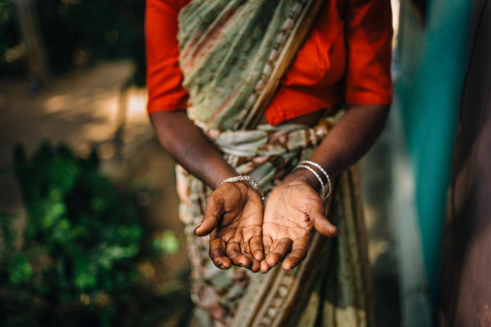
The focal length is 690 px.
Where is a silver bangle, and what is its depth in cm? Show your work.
Position in the image: (246, 179)
Opposite edges: (227, 178), (262, 189)
Size in pixels = sqrt((262 - 227)**2 + (189 - 178)**2) = 37 px
Physical size ~ 6.2 cm
Depth = focal length * physical size / size in pixels = 690 * 6.2 / 37 = 115.6 cm
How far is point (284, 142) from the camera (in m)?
1.21
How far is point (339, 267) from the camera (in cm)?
129.7
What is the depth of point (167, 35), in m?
1.21
